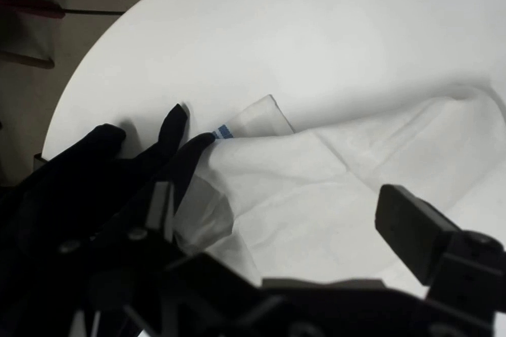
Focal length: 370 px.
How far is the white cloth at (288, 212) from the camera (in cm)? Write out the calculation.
Real size: about 32.4 cm
Opposite edges: (179, 237), (487, 169)
Apparent size = sqrt((487 - 179)^2 + (237 - 169)^2) = 315 px
Distance = focal length * real size / apparent size = 370 * 32.4 / 315 = 38.1 cm
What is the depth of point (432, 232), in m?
0.127
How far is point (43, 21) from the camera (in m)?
1.619
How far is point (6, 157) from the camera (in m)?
2.003
